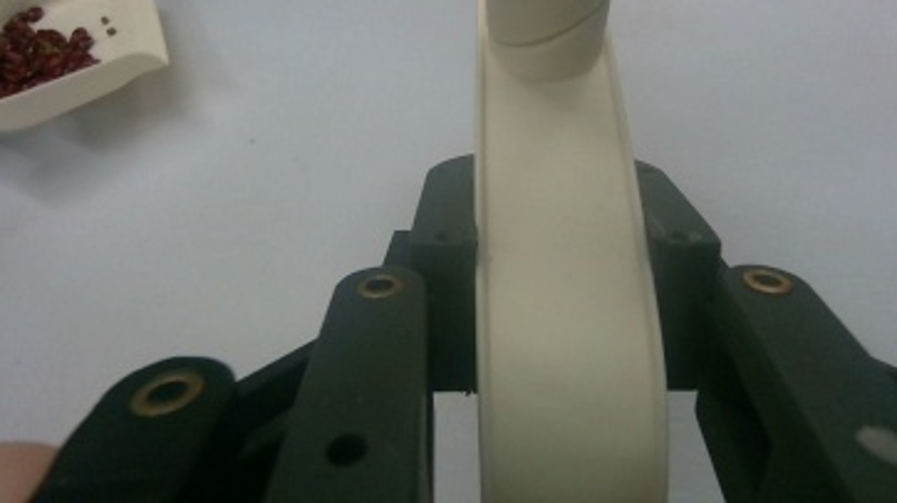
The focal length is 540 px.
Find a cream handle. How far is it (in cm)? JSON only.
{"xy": [561, 318], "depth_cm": 7.6}
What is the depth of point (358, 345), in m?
0.063
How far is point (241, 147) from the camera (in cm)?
29.6
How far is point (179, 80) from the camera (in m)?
0.351
